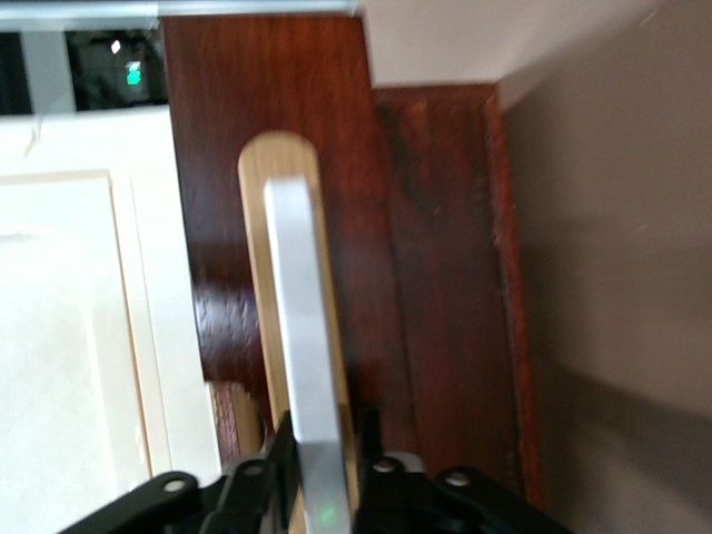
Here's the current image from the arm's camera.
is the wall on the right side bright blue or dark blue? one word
beige

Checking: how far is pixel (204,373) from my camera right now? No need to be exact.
Roughly 16 centimetres

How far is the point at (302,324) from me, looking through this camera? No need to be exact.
Roughly 14 centimetres

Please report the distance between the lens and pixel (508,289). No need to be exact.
Roughly 28 centimetres

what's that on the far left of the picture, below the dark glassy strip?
it's a white panel with a raised border, like a cabinet door.

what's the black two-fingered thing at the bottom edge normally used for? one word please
gripping

